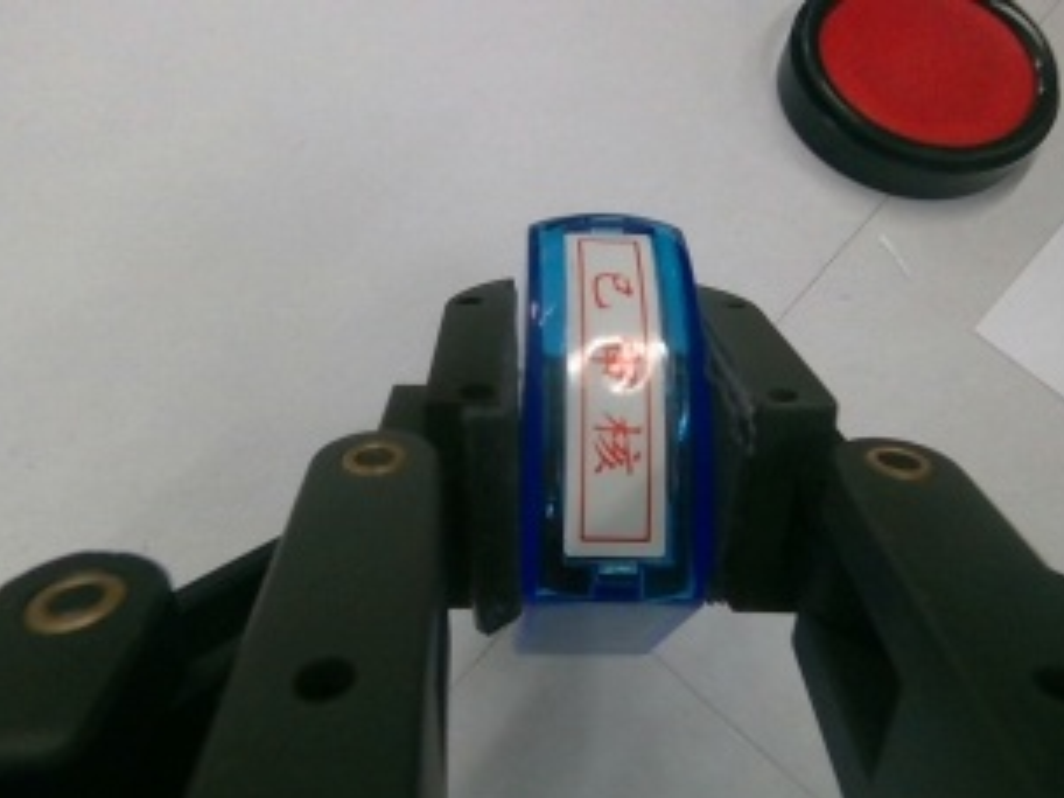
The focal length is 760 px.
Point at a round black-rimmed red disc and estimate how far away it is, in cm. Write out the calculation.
Pixel: (915, 78)
Edges: (782, 99), (1055, 99)
Size in the image = 1055 - 782 = 273 px
Real size: about 6.7 cm
Distance = focal length * real size / size in the image = 760 * 6.7 / 273 = 18.7 cm
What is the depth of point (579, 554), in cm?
9.4
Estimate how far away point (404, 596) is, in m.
0.060
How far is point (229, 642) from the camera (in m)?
0.072
